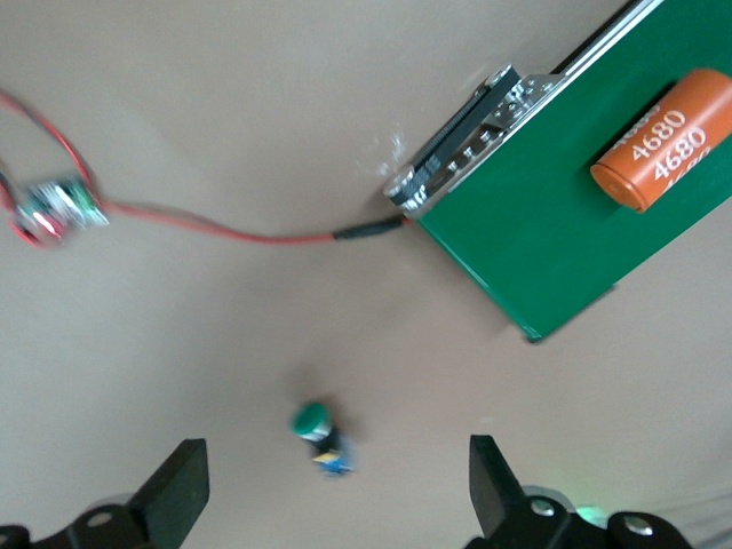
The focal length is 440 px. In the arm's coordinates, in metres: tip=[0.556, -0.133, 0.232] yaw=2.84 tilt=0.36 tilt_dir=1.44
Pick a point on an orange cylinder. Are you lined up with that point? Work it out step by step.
Orange cylinder: pixel (690, 120)
Going straight down, the gripper lands at: (338, 233)
Offset right in the picture ≈ 0.221 m
Offset up in the picture ≈ 0.095 m
Picture right, in the arm's axes = (cos(yaw), sin(yaw)) = (cos(2.84), sin(2.84)) = (-0.955, 0.297)
Picture up, in the arm's axes = (-sin(yaw), cos(yaw)) = (-0.297, -0.955)
Move = offset right × picture right + offset up × picture up = 0.221 × (-0.955, 0.297) + 0.095 × (-0.297, -0.955) = (-0.239, -0.025) m
Target = tip + move = (0.556, -0.133) + (-0.239, -0.025) = (0.317, -0.158) m
Distance to move = √((-0.239)² + (-0.025)²) = 0.240 m
Lined up (within 0.02 m)? 0.240 ≥ 0.02, so no
